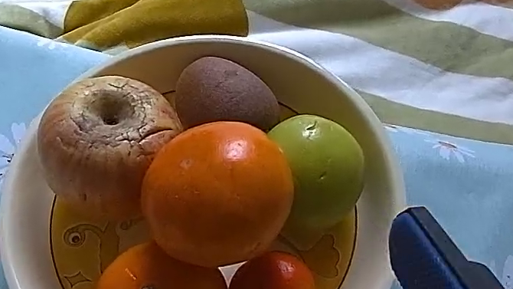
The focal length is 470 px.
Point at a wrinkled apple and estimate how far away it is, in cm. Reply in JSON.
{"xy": [104, 142], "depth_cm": 19.8}
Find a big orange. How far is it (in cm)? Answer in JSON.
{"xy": [217, 204], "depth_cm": 16.0}
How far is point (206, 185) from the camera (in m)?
0.162
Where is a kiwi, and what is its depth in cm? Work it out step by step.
Location: (227, 93)
Opposite edges: (174, 92), (275, 95)
Size in pixels = √((275 - 174)² + (95 - 92)²) = 101 px
Physical size ≈ 5.5 cm
Distance = focal length × physical size / size in pixels = 470 × 5.5 / 101 = 25.6 cm
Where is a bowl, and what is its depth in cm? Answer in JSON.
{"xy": [380, 162], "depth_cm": 21.6}
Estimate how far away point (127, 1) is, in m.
0.633
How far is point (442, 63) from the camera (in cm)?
51.3
